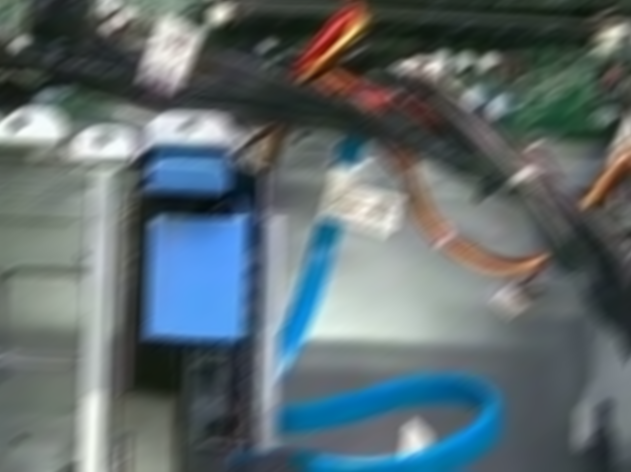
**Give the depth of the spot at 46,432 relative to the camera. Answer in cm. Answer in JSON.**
{"estimate_cm": 33.6}

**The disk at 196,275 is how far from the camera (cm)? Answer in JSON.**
{"estimate_cm": 19.2}

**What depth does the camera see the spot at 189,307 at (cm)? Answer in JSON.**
{"estimate_cm": 19.2}

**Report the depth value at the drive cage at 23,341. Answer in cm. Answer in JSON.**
{"estimate_cm": 33.3}

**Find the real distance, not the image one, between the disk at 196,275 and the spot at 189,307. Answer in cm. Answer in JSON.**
{"estimate_cm": 0.7}

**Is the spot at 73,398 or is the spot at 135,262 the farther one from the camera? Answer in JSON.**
{"estimate": "spot at 73,398"}

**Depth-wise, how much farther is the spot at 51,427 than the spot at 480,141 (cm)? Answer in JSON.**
{"estimate_cm": 5.2}

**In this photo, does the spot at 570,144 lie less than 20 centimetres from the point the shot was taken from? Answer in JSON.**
{"estimate": false}

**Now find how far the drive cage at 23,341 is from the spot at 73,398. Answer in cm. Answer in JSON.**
{"estimate_cm": 2.8}

